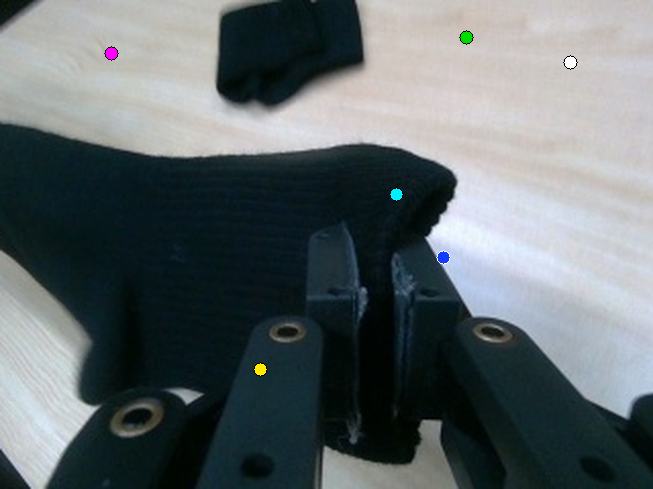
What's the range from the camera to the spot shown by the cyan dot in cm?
9.4

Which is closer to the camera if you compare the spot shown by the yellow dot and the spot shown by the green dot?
spot shown by the yellow dot

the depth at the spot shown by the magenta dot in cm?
38.0

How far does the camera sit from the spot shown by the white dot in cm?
24.4

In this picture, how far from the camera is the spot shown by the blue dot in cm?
19.8

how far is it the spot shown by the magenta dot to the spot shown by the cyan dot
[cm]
38.3

